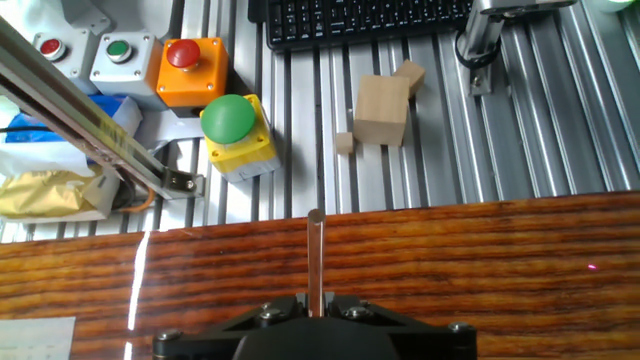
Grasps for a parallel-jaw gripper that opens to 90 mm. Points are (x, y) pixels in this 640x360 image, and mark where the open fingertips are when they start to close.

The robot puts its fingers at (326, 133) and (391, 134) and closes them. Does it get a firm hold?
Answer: No

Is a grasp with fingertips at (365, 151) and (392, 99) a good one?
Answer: No

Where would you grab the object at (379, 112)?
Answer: [[347, 117], [415, 115]]

